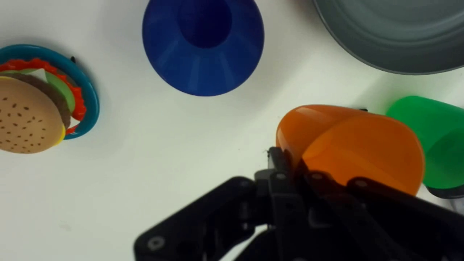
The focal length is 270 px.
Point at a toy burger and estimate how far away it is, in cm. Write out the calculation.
Pixel: (49, 98)
Edge pixels: (49, 49), (49, 148)
Size in the image = 148 − 49 = 99 px
True size ≈ 8.6 cm
Distance from the camera = focal length × true size ÷ size in the image = 270 × 8.6 ÷ 99 = 23.5 cm
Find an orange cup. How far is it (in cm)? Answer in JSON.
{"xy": [352, 143], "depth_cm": 20.0}
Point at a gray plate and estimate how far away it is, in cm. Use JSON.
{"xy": [401, 34], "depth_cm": 25.0}
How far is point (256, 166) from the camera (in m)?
0.333
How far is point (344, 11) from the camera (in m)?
0.235
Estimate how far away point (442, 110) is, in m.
0.248
